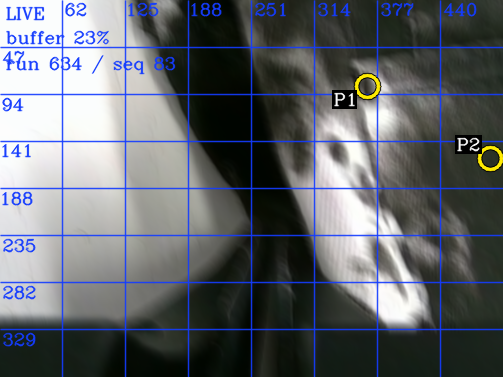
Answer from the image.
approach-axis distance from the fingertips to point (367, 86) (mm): 27
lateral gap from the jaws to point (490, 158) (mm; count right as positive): 63
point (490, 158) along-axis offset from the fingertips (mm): 17
